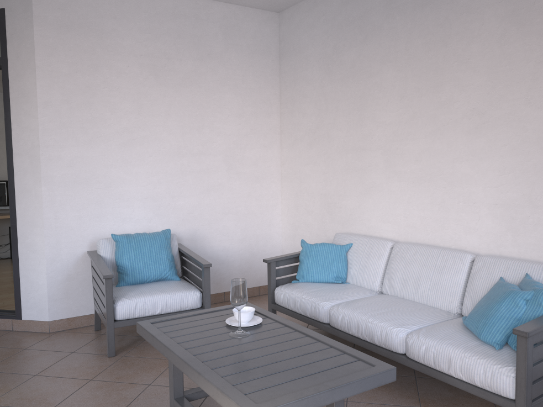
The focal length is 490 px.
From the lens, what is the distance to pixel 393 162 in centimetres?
381

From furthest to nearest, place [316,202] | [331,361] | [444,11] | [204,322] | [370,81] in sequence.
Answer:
1. [316,202]
2. [370,81]
3. [444,11]
4. [204,322]
5. [331,361]

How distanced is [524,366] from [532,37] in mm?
1876

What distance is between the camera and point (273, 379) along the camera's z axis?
197cm

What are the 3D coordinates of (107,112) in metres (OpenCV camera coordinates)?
(-1.38, -0.77, 4.16)

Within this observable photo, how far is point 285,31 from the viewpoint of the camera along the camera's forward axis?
4.94m

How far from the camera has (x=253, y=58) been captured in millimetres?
4894

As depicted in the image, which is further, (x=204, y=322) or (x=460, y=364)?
(x=204, y=322)

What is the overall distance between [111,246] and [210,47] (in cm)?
206

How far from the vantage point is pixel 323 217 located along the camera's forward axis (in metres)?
4.58

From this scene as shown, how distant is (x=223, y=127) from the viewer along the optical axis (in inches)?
187

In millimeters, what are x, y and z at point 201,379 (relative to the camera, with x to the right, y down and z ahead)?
(-285, 719, 2002)

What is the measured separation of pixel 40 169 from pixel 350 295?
2611mm

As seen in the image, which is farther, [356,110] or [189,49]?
[189,49]

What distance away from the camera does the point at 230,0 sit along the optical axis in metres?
4.64

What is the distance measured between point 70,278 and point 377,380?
295cm

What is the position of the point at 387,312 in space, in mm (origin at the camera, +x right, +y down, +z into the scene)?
(721, 676, 3036)

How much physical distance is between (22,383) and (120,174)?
6.01ft

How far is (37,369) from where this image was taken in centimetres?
328

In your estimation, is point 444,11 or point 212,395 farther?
point 444,11

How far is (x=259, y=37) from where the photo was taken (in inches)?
194

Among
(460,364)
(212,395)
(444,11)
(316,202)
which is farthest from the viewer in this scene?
(316,202)

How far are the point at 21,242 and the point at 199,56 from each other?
225 cm
